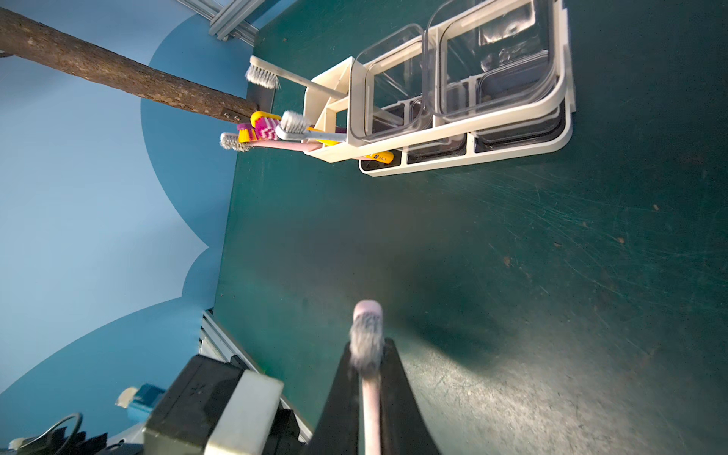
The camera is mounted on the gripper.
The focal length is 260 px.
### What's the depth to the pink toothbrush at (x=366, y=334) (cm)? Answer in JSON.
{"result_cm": 8.2}

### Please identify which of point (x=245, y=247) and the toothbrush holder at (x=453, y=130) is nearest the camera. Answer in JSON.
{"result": "toothbrush holder at (x=453, y=130)"}

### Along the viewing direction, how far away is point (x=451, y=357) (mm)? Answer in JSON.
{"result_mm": 260}

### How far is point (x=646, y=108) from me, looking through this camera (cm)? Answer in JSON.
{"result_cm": 19.0}

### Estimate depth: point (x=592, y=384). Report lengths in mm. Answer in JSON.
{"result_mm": 193}

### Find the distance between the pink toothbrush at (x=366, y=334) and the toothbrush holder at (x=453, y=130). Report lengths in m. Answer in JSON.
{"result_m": 0.162}

